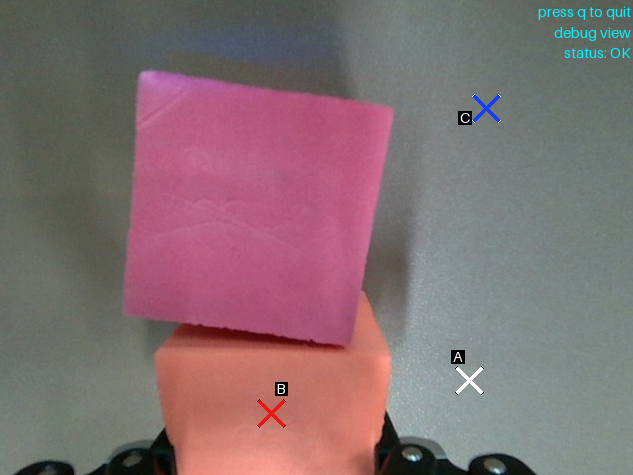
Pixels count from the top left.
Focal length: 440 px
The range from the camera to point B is 10.8 cm.
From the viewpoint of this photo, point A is 17.5 cm away.
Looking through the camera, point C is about 15.9 cm away.
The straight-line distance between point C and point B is 12.7 cm.
